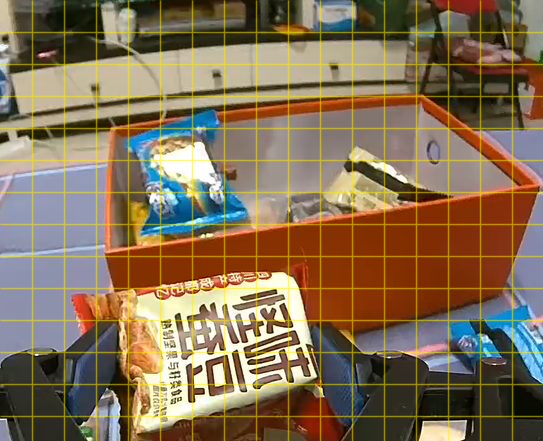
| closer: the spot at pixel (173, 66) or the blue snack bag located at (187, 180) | The blue snack bag located at (187, 180) |
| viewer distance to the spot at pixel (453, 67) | 1.391 m |
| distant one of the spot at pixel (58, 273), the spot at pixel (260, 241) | The spot at pixel (58, 273) |
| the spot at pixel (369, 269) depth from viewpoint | 0.285 m |
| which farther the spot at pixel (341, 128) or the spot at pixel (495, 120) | The spot at pixel (495, 120) |
